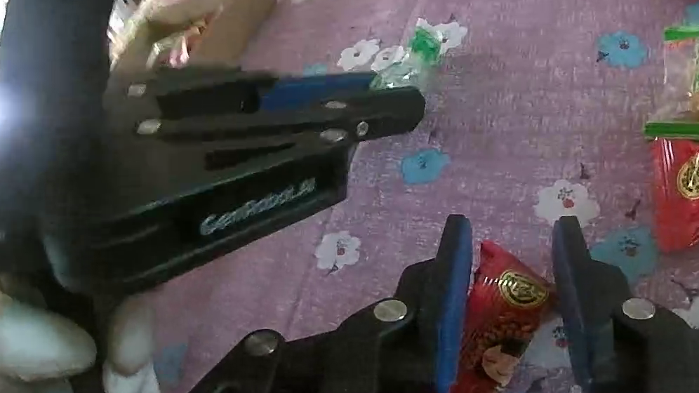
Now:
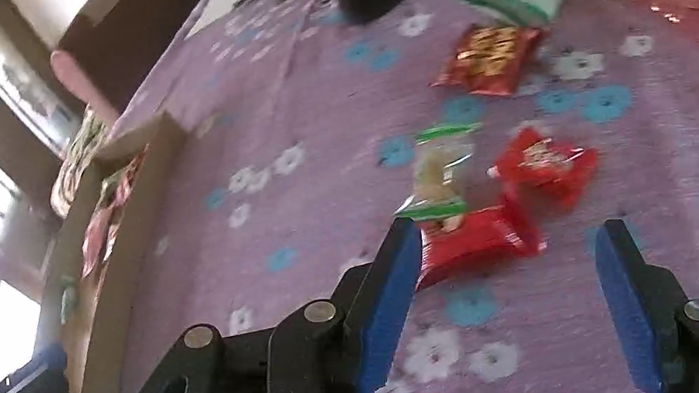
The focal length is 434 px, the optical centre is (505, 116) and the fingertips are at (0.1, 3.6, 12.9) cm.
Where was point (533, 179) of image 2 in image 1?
out of view
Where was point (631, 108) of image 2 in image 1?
out of view
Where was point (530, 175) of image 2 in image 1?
out of view
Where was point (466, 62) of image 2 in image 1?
out of view
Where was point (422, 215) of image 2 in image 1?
out of view
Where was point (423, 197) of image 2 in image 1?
[696, 108]
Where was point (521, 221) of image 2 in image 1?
out of view
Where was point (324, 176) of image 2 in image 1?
[506, 65]
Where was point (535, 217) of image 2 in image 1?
out of view
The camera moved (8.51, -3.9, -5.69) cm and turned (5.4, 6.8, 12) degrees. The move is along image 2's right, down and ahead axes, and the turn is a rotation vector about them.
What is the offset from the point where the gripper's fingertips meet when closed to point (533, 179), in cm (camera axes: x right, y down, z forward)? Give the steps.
Same point in image 1: out of view, so can't triangulate
Depth by eye ≈ 18.4 cm
Right of the camera = (x - centre x) × depth / focal length = (533 - 505) × 18.4 / 434 = 1.2 cm
Down from the camera = (y - centre y) × depth / focal length = (179 - 116) × 18.4 / 434 = 2.7 cm
Offset = (right, down, depth) - fingertips = (1.2, 2.7, 18.4) - (0.1, 3.6, 12.9) = (1.1, -0.9, 5.5) cm
Between the fingers? no
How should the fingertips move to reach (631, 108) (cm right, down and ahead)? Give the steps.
Same point in image 1: out of view, so can't triangulate
Depth by eye ≈ 20.6 cm
Right of the camera = (x - centre x) × depth / focal length = (631 - 505) × 20.6 / 434 = 6.0 cm
Down from the camera = (y - centre y) × depth / focal length = (108 - 116) × 20.6 / 434 = -0.4 cm
Offset = (right, down, depth) - fingertips = (6.0, -0.4, 20.6) - (0.1, 3.6, 12.9) = (5.9, -4.0, 7.7) cm
Between the fingers? no
